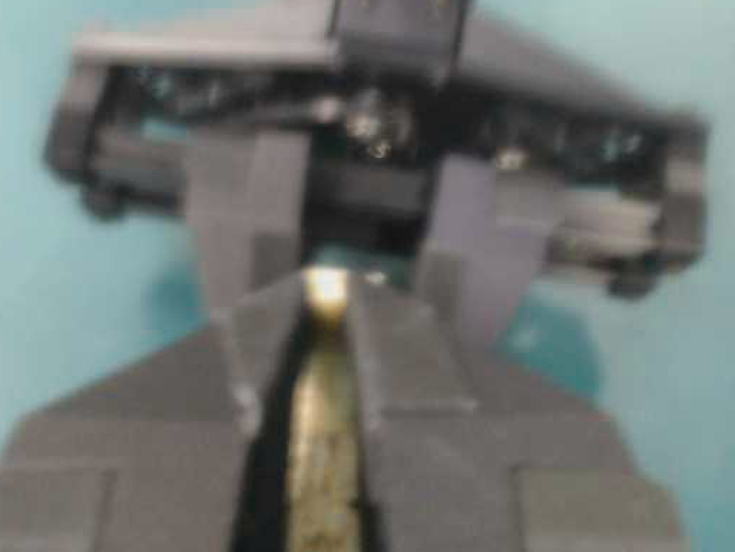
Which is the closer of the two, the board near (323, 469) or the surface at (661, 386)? Closer: the board near (323, 469)
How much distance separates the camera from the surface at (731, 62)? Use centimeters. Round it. It's roughly 34 cm from the lens.
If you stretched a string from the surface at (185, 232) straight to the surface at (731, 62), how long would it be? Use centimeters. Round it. About 21 cm, straight-line.
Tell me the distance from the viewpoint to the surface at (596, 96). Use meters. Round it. Roughly 0.21 m from the viewpoint.
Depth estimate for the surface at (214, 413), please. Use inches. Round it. Estimated at 4 in.
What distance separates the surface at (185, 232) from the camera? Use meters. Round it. The surface at (185, 232) sits about 0.27 m away.
